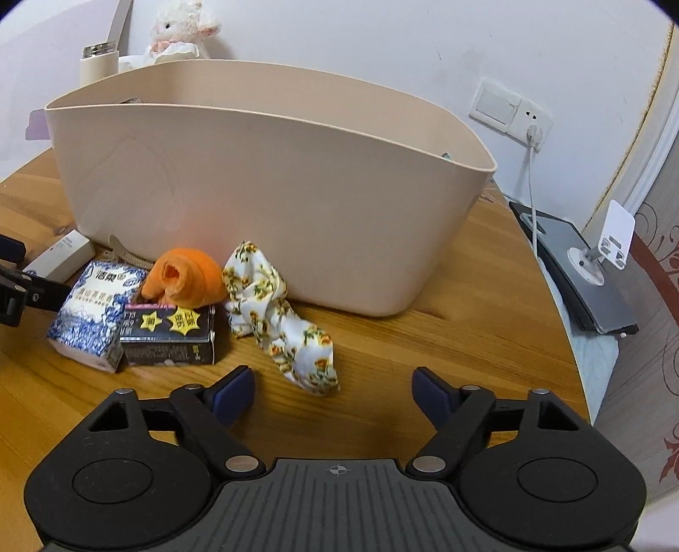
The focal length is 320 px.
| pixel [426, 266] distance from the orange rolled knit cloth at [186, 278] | 12.1cm. |
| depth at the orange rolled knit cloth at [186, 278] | 13.1cm. |
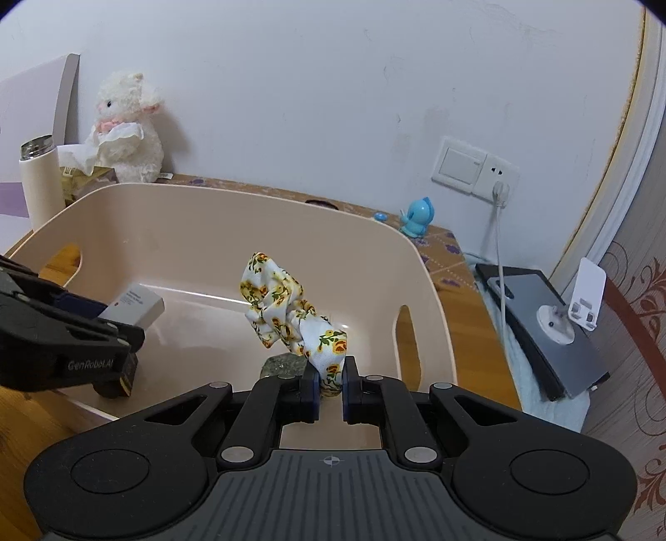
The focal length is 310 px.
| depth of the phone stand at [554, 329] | 45.6cm. |
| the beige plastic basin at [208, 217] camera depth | 25.5cm. |
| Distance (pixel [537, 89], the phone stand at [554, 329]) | 44.3cm. |
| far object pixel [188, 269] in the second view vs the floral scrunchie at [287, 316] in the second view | Pixel [188, 269] in the second view. |
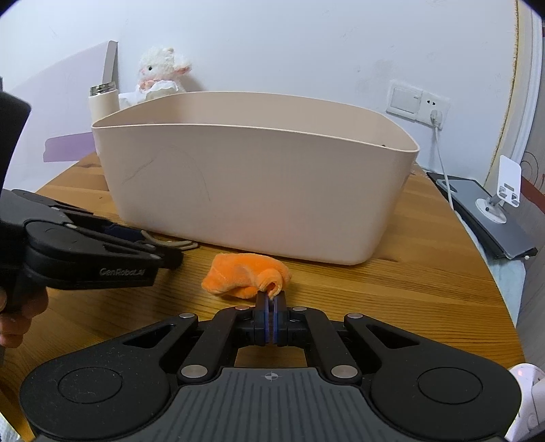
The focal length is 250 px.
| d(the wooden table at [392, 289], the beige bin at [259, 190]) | 14.3cm. |
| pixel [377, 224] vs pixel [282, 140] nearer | Pixel [282, 140]. |
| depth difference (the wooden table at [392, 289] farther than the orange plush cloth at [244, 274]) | 6.2cm. |
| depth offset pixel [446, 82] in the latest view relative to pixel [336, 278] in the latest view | 23.2cm. |
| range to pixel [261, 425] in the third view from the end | 14.3cm. |
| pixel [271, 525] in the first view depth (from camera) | 4.0cm. |
